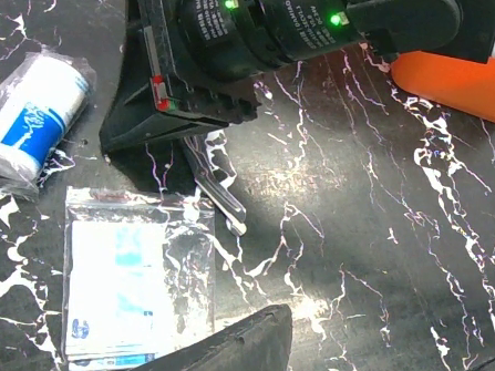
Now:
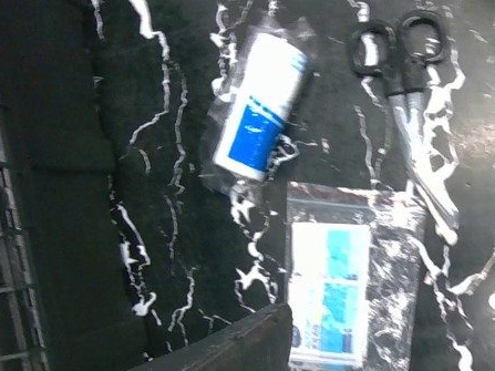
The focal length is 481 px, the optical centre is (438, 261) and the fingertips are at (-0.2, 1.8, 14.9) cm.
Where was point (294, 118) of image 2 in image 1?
[70, 136]
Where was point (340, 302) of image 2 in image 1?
[134, 297]
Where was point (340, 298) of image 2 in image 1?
[134, 292]
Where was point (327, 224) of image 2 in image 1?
[114, 223]
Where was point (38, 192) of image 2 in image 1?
out of view
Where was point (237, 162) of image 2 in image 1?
[14, 148]
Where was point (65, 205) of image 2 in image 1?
out of view
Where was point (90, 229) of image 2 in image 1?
out of view
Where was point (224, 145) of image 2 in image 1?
out of view
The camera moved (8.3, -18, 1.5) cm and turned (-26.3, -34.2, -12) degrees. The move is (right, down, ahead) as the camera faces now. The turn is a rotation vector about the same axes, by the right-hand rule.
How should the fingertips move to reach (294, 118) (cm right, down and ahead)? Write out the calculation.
Match in image 1: (70, 136)
Lens distortion: small
Corrected for the turn = (70, 136) rotated by (26.3, 34.2, 12) degrees = (428, -143)
Disparity in y = -143 - 118 = -261 px
Pixels from centre = -143 - 261 = -404 px
Depth = (focal length × move down - pixels from centre × move ahead) / disparity = (481 × (-18) - (-404) × 1.5) / (-261) = (-8658 - (-606)) / (-261) = -8052 / (-261) = 30.9 cm
Right of the camera = (x - centre x) × depth / focal length = (294 - 438) × 30.9 / 481 = -9.3 cm
Down from the camera = (y - centre y) × depth / focal length = (118 - 261) × 30.9 / 481 = -9.2 cm
Offset = (right, down, depth) - fingertips = (-9.3, -9.2, 30.9) - (-0.2, 1.8, 14.9) = (-9.1, -11.0, 16.0) cm
Between the fingers? no
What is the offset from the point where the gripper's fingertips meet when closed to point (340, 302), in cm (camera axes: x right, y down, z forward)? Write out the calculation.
Match in image 1: (134, 297)
Lens distortion: small
Corrected for the turn = (134, 297) rotated by (26.3, 34.2, 12) degrees = (468, 42)
Disparity in y = 42 - 302 = -260 px
Pixels from centre = 42 - 261 = -219 px
Depth = (focal length × move down - pixels from centre × move ahead) / disparity = (481 × (-18) - (-219) × 1.5) / (-260) = (-8658 - (-328.5)) / (-260) = -8329.5 / (-260) = 32.0 cm
Right of the camera = (x - centre x) × depth / focal length = (340 - 438) × 32.0 / 481 = -6.5 cm
Down from the camera = (y - centre y) × depth / focal length = (302 - 261) × 32.0 / 481 = 2.7 cm
Offset = (right, down, depth) - fingertips = (-6.5, 2.7, 32.0) - (-0.2, 1.8, 14.9) = (-6.3, 0.9, 17.1) cm
Between the fingers? no
